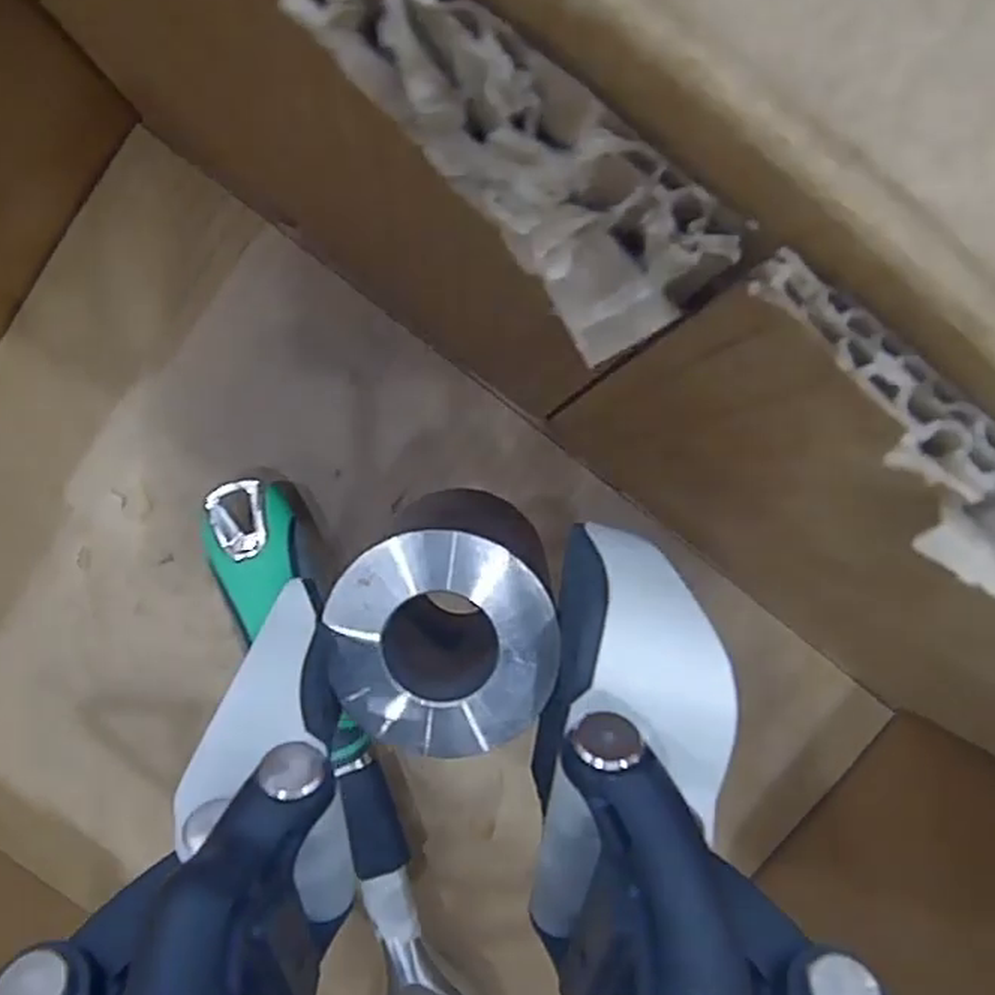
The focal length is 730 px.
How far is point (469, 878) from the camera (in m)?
0.24
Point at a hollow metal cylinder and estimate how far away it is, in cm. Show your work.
Pixel: (456, 693)
Opposite edges: (333, 638), (554, 611)
Size in pixels = √((554 - 333)² + (638 - 611)²) = 223 px
Real size ≈ 3.4 cm
Depth = focal length · real size / size in pixels = 730 · 3.4 / 223 = 11.1 cm
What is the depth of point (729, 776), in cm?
22.8
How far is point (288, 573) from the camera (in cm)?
19.7
